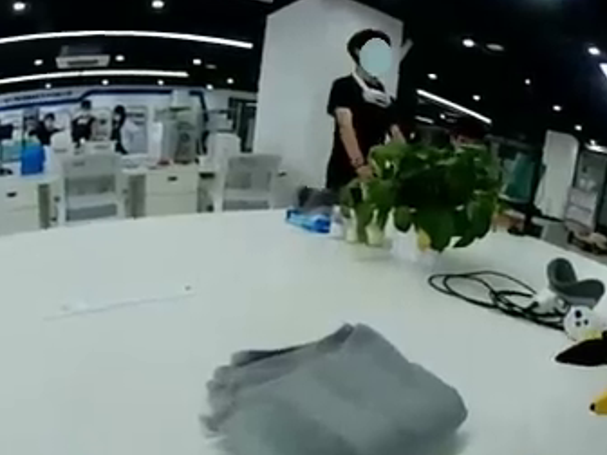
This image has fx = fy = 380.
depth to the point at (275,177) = 126.1 in.
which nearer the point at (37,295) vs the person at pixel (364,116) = The point at (37,295).
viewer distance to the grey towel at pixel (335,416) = 10.6 in.
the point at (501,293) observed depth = 28.8 in.
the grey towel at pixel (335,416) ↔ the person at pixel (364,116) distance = 67.9 in.
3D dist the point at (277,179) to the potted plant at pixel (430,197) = 98.7 in.
